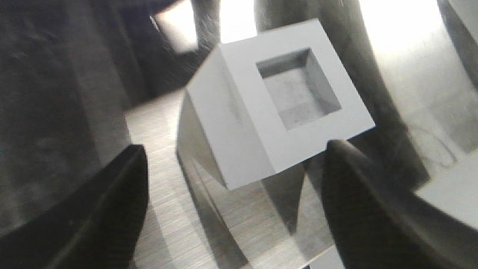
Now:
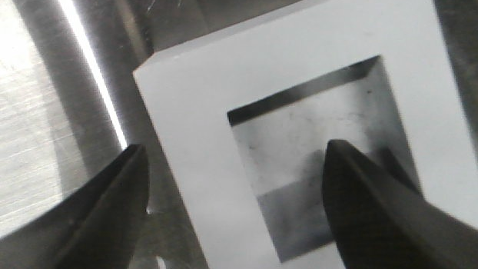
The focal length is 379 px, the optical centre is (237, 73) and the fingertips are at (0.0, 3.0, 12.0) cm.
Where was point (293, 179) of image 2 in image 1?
[284, 109]
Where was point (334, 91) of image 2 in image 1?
[292, 71]
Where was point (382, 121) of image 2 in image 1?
[316, 84]
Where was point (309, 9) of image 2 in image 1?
[278, 29]
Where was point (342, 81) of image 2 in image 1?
[295, 67]
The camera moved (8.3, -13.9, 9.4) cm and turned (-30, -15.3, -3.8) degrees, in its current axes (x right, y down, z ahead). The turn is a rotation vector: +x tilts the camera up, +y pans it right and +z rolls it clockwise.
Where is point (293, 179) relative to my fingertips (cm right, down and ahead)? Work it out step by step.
Match in image 1: (284, 109)
Lens distortion: small
Without the rotation = (284, 109) rotated by (30, 15.3, 3.8) degrees = (410, -99)
Shift in y = -99 - 179 = -278 px
Pixels from centre = -99 - 73 = -172 px
Depth = (focal length * move down - pixels from centre * move ahead) / shift = (379 * (-13.9) - (-172) * 9.4) / (-278) = (-5268.1 - (-1616.8)) / (-278) = -3651.3 / (-278) = 13.1 cm
Right of the camera = (x - centre x) * depth / focal length = (293 - 237) * 13.1 / 379 = 1.9 cm
Down from the camera = (y - centre y) * depth / focal length = (179 - 73) * 13.1 / 379 = 3.7 cm
From the fingertips = (right, down, depth) - fingertips = (1.9, 3.7, 13.1) - (0.0, 3.0, 12.0) = (1.9, 0.7, 1.1) cm
Between the fingers? maybe
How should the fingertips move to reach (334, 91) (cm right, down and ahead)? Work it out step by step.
Match in image 1: (292, 71)
Lens distortion: small
Without the rotation = (292, 71) rotated by (30, 15.3, 3.8) degrees = (432, -151)
Shift in y = -151 - 91 = -242 px
Pixels from centre = -151 - 73 = -224 px
Depth = (focal length * move down - pixels from centre * move ahead) / shift = (379 * (-13.9) - (-224) * 9.4) / (-242) = (-5268.1 - (-2105.6)) / (-242) = -3162.5 / (-242) = 13.1 cm
Right of the camera = (x - centre x) * depth / focal length = (334 - 237) * 13.1 / 379 = 3.4 cm
Down from the camera = (y - centre y) * depth / focal length = (91 - 73) * 13.1 / 379 = 0.6 cm
From the fingertips = (right, down, depth) - fingertips = (3.4, 0.6, 13.1) - (0.0, 3.0, 12.0) = (3.4, -2.4, 1.1) cm
Between the fingers? no
